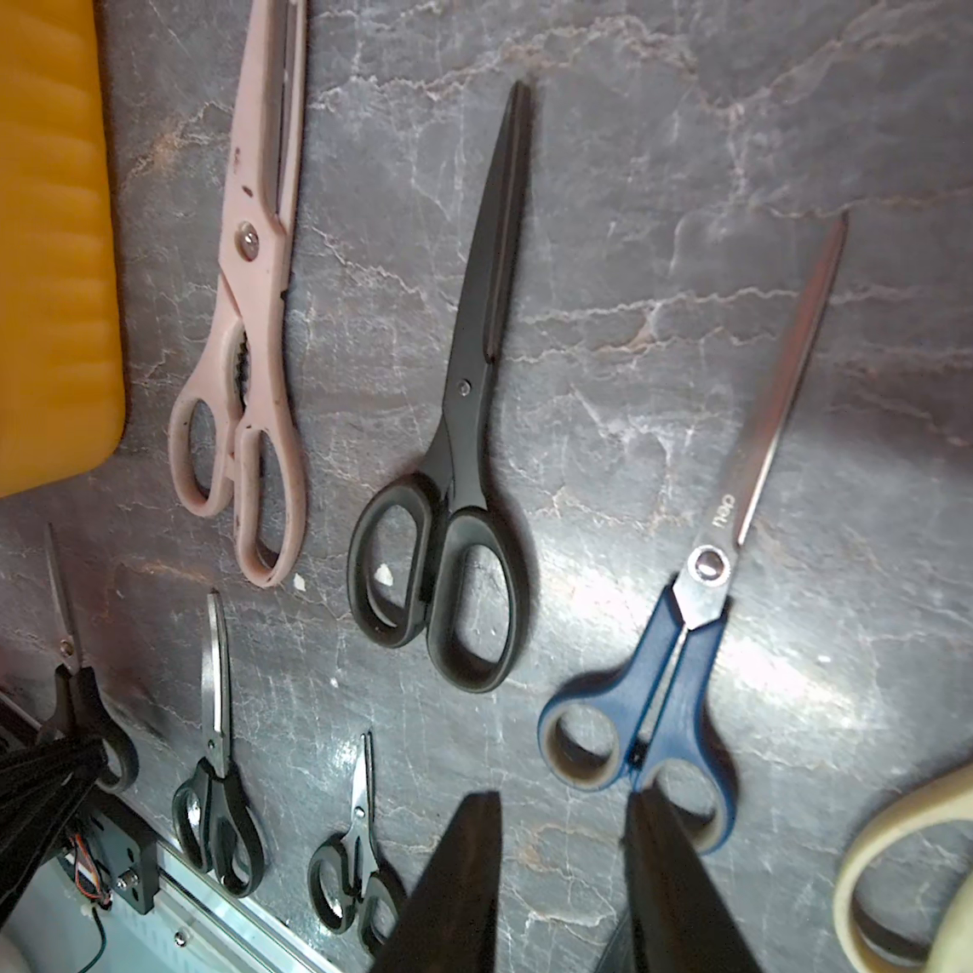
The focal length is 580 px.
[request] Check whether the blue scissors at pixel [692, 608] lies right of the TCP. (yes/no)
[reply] Yes
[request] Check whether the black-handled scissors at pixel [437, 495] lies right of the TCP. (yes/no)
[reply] No
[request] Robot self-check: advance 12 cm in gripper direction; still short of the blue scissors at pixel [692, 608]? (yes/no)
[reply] No
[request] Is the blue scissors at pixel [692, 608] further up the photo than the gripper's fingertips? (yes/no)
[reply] Yes.
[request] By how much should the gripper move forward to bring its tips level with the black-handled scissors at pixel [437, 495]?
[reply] 0.109 m along the approach axis.
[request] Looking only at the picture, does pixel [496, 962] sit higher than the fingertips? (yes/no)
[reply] No.
